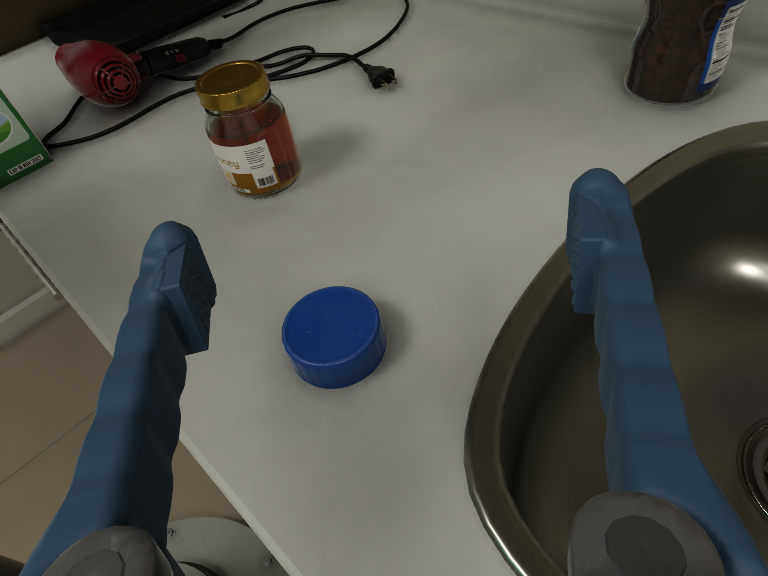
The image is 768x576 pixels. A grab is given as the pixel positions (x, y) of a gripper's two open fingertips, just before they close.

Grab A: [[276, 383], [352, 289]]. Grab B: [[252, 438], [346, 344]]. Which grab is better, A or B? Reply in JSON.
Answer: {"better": "A", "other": "finger_hits_object"}

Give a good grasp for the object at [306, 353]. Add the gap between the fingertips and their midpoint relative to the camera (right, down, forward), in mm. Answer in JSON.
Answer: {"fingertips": [[275, 364], [397, 319]], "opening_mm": 86, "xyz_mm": [-31, 36, 331]}

